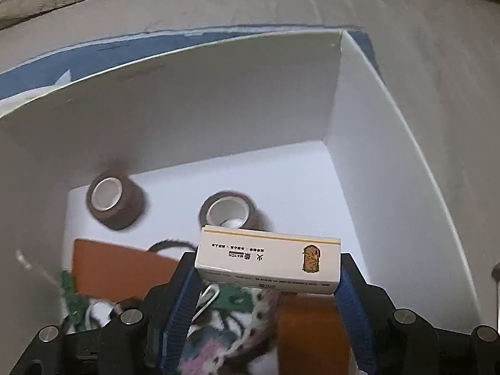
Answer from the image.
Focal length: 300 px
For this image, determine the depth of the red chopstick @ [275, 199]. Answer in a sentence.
I can't see the red chopstick here.

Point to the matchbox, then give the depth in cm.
[268, 262], 10.6 cm

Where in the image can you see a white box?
[194, 104]

